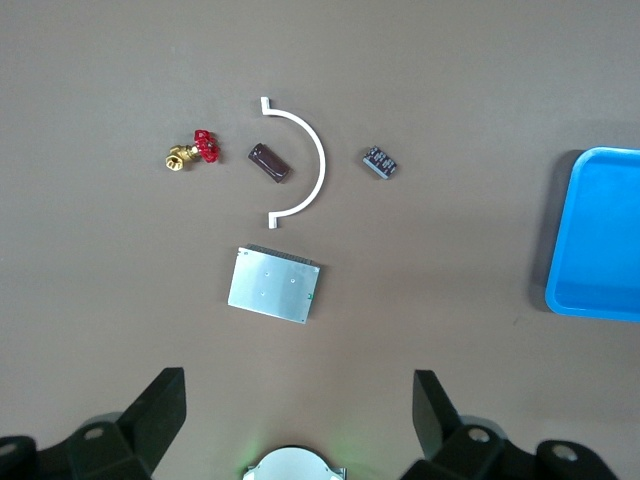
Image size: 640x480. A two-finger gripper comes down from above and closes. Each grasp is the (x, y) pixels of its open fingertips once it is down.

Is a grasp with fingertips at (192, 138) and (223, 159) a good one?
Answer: Yes

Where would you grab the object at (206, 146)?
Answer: [[196, 152], [222, 140]]

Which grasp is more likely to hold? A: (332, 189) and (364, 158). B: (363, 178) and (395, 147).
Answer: B

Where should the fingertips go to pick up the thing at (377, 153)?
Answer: [[368, 175], [389, 149]]

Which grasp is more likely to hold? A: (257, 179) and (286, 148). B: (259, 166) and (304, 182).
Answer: A

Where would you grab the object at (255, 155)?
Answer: [[259, 174], [281, 151]]

